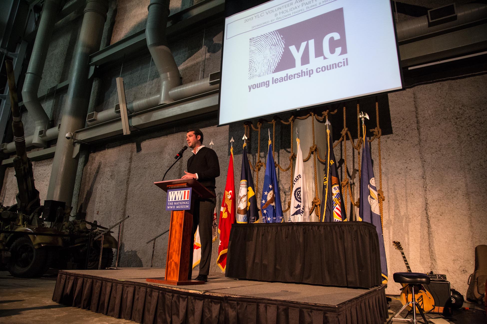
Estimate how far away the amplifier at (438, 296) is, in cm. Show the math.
Endpoints: (438, 280), (438, 313)
Real size ~ 29.4 cm
Size in the image = 313 - 280 = 33 px
Focal length ~ 320 px
Distance from the camera = focal length * real size / size in the image = 320 * 29.4 / 33 = 285.1 cm
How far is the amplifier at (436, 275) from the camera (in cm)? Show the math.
Endpoints: (427, 274), (446, 279)
Real size ~ 18.9 cm
Size in the image = sqrt((446 - 427)**2 + (279 - 274)**2) = 20 px
Distance from the camera = focal length * real size / size in the image = 320 * 18.9 / 20 = 302.4 cm
